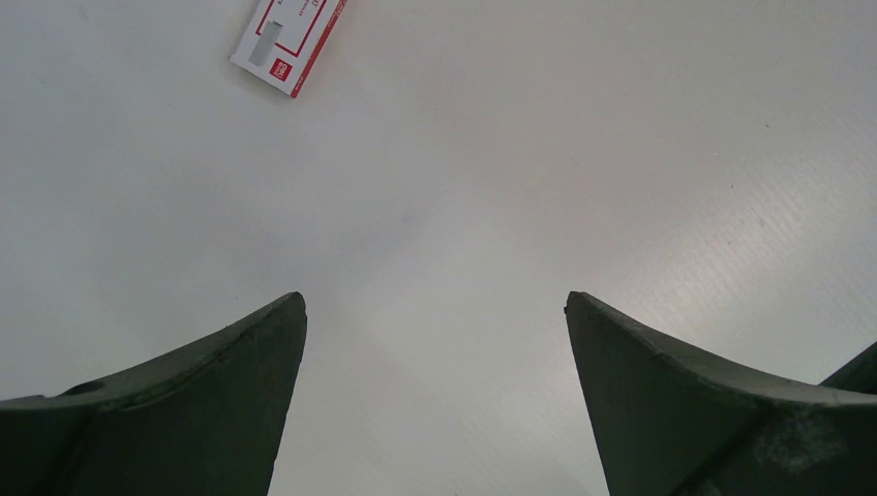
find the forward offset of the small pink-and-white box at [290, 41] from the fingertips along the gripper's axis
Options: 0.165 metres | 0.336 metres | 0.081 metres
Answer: 0.165 metres
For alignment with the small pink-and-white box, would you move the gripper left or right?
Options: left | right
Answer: left
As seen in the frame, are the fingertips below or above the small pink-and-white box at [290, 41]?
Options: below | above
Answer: below
